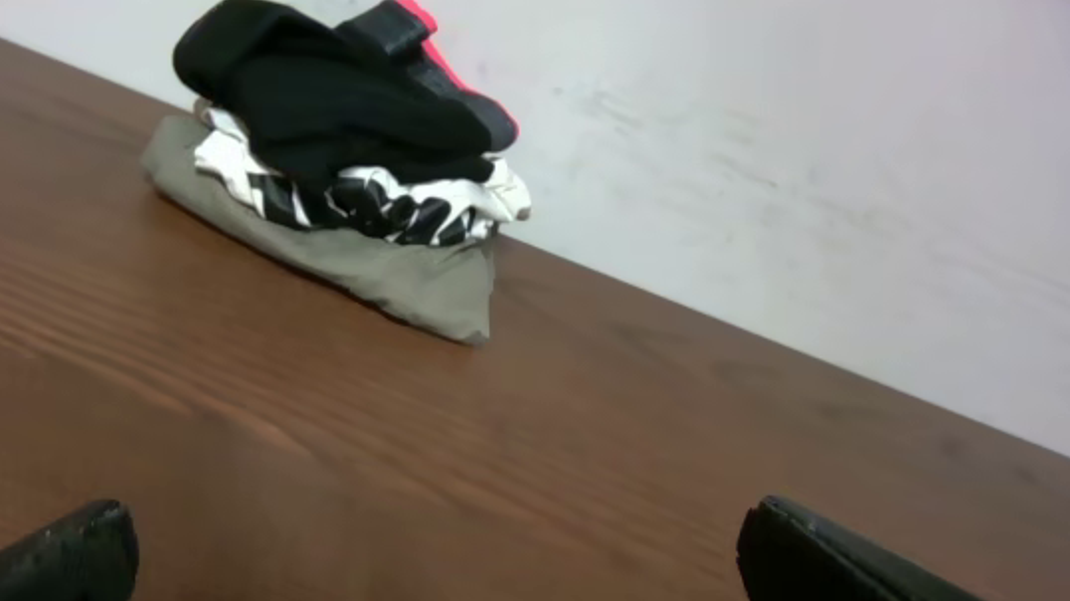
Can you estimate how long the black cloth near [333, 110] is? Roughly is fine.
It's about 8 inches long.

